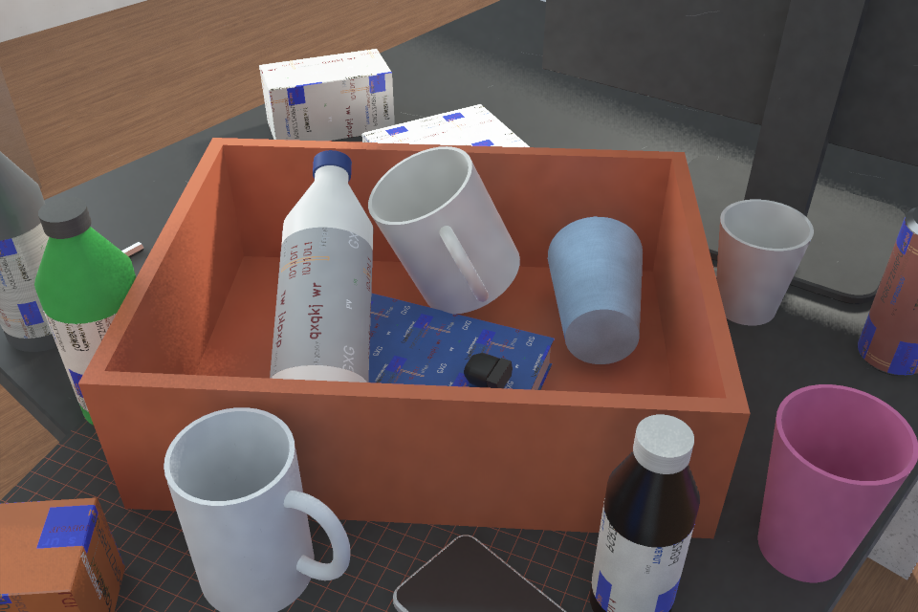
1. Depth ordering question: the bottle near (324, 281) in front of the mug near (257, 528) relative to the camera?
no
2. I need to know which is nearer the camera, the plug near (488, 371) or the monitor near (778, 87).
the plug
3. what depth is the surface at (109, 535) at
0.562 m
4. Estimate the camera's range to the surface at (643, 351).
0.743 m
